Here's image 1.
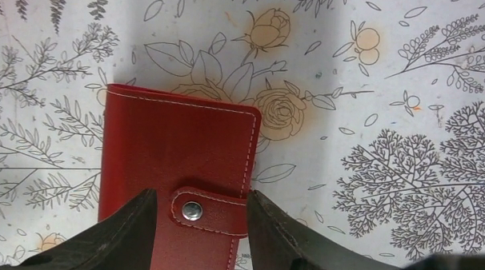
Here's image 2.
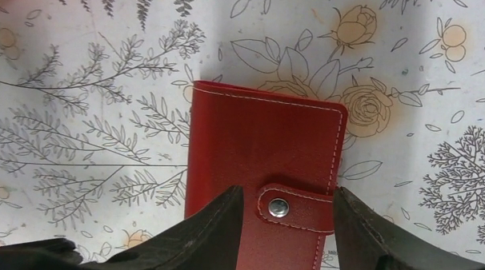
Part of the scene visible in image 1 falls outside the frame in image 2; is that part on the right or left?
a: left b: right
b

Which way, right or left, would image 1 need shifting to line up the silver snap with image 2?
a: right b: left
a

